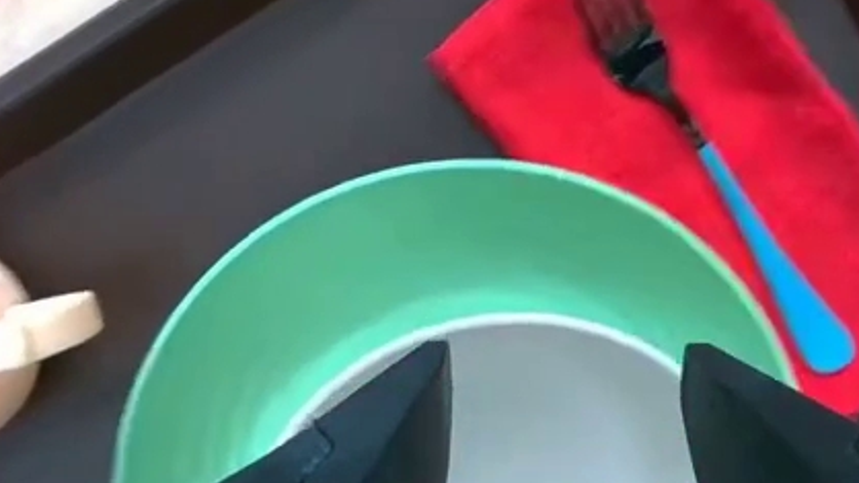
Question for the scene: gripper goes 35 centimetres ahead in its facing direction — is the red cloth napkin at (847, 214) still beyond it?
Answer: no
Question for the scene: gripper goes 30 centimetres ahead in its facing direction — is the blue handle at (825, 342) still beyond it?
Answer: no
In the left-right direction, how far is the blue handle at (825, 342) from the fingers in cm? Reply in plain English.
Answer: I'd say 11.9 centimetres right.
teleop check: sideways distance from claw to the red cloth napkin at (847, 214) in cm? Reply in plain English.
Answer: Just about 12.6 centimetres right.
